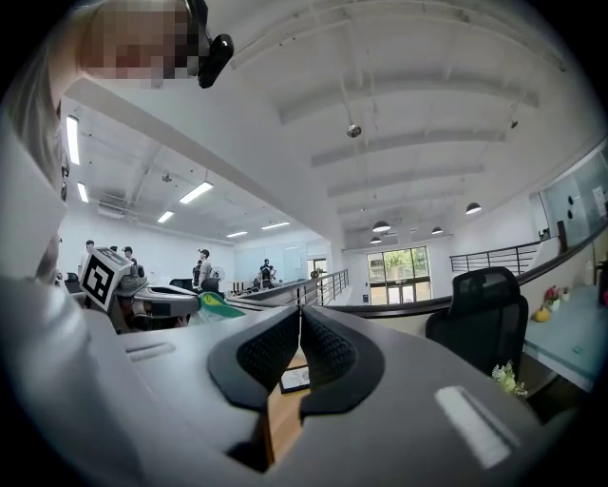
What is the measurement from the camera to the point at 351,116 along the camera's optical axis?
2.06 meters

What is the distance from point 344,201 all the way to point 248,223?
14.903 feet

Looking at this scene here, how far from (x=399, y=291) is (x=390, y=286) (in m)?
0.55

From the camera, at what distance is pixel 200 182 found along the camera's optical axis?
342.4 centimetres

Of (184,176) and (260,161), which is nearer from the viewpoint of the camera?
(260,161)

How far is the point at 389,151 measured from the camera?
283.9 cm

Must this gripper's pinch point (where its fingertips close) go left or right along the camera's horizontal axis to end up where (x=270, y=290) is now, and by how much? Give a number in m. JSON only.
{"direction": "left", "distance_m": 0.400}

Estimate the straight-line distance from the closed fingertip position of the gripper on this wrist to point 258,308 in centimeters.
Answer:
90.4

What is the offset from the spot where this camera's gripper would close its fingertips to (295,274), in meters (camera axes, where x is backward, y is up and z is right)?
(-5.620, -1.391, -0.285)

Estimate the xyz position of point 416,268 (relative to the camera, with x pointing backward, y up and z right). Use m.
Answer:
(-6.034, -1.497, 5.680)

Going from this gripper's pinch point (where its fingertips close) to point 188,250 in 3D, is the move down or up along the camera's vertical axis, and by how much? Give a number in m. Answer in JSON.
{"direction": "down", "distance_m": 0.474}

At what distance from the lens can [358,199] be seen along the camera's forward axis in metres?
4.91

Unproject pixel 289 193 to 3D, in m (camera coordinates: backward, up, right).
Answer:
(-2.197, 0.712, -0.217)

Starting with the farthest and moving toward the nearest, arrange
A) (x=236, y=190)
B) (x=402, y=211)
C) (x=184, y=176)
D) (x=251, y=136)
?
(x=402, y=211) → (x=236, y=190) → (x=184, y=176) → (x=251, y=136)

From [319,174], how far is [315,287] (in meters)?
2.96

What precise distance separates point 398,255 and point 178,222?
10246 millimetres

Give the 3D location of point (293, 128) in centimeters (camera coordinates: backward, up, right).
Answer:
(-233.0, 207.9, -18.9)

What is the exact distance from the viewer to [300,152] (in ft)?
9.48

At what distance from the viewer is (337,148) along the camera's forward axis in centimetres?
292.4

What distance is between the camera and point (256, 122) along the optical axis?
1.50 metres

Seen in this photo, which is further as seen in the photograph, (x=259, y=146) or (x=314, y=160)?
(x=314, y=160)

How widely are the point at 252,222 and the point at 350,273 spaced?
537.7 cm

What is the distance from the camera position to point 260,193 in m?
1.69

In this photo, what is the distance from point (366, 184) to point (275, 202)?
344.1 centimetres

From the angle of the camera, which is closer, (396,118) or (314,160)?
(396,118)

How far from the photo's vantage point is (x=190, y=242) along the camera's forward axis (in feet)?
18.17

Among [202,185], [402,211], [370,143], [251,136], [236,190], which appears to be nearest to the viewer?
[251,136]
